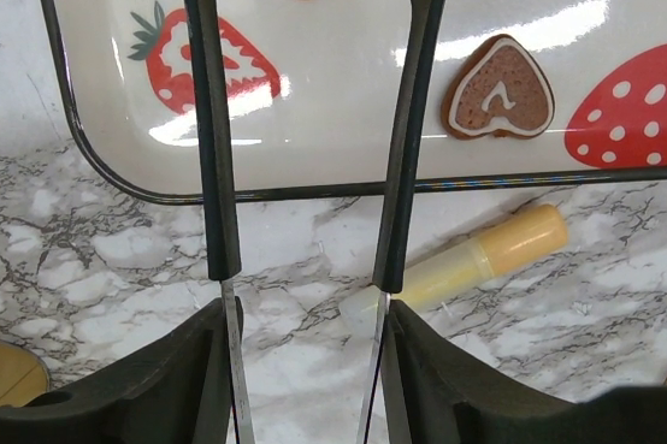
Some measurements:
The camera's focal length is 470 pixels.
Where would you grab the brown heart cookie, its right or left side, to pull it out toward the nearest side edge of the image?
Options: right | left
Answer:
right
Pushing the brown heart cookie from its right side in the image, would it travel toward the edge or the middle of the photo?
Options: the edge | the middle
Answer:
the middle
